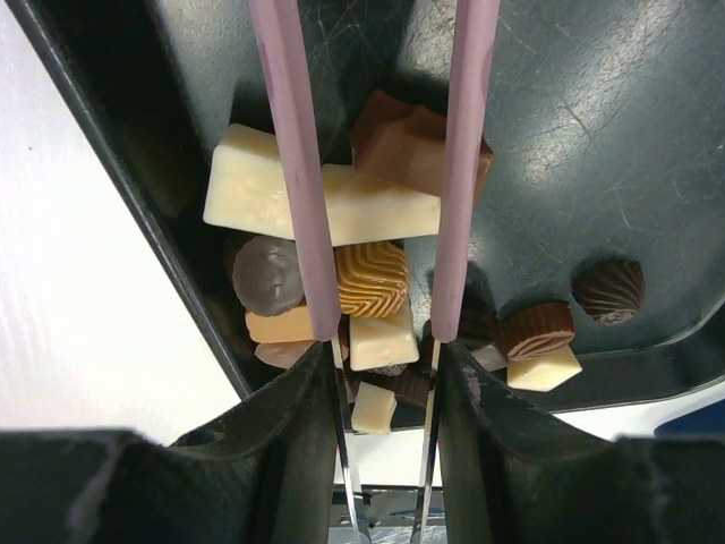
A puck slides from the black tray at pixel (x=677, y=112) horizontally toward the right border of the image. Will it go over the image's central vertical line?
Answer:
no
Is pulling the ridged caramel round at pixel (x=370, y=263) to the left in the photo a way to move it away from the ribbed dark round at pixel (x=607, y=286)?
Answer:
yes
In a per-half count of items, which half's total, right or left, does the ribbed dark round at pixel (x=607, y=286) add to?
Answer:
right
